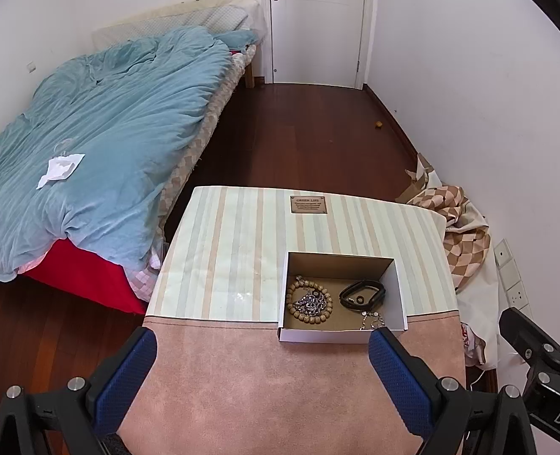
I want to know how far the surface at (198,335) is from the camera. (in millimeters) 367 mm
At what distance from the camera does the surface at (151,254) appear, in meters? 0.506 m
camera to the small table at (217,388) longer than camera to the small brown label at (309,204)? no
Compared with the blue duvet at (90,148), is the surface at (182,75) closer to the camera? no
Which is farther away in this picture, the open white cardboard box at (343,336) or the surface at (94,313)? the surface at (94,313)
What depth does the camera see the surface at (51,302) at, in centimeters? 78.2 cm
